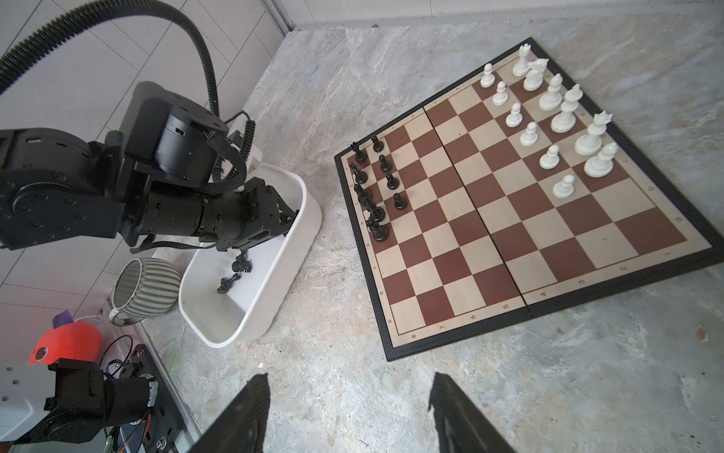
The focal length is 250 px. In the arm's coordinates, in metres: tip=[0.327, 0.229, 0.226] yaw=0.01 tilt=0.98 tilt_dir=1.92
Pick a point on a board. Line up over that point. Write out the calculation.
Board: at (494, 253)
Where the gripper would land: (433, 375)
Offset right in the image ≈ 0.079 m
Offset up in the image ≈ 0.107 m
Image right, in the arm's axes = (cos(yaw), sin(yaw)) = (cos(0.01), sin(0.01)) = (1.000, 0.010)
Image up, in the arm's axes = (-sin(yaw), cos(yaw)) = (-0.010, 1.000)
Move = offset right · image right + offset up · image up = 0.079 · (1.000, 0.010) + 0.107 · (-0.010, 1.000) = (0.078, 0.108) m
New position = tip + move = (0.327, 0.229) + (0.078, 0.108) = (0.405, 0.337) m
Distance to move = √(0.078² + 0.108²) = 0.133 m
Lined up to begin with (within 0.02 m)? 0.133 ≥ 0.02, so no
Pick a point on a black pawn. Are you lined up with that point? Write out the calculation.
Black pawn: at (401, 203)
Where the gripper would land: (433, 375)
Offset right in the image ≈ -0.010 m
Offset up in the image ≈ 0.183 m
Image right, in the arm's axes = (cos(yaw), sin(yaw)) = (cos(0.01), sin(0.01)) = (1.000, 0.010)
Image up, in the arm's axes = (-sin(yaw), cos(yaw)) = (-0.010, 1.000)
Move = offset right · image right + offset up · image up = -0.010 · (1.000, 0.010) + 0.183 · (-0.010, 1.000) = (-0.012, 0.183) m
New position = tip + move = (0.327, 0.229) + (-0.012, 0.183) = (0.315, 0.412) m
Distance to move = √((-0.012)² + 0.183²) = 0.183 m
Lined up (within 0.02 m)? 0.183 ≥ 0.02, so no
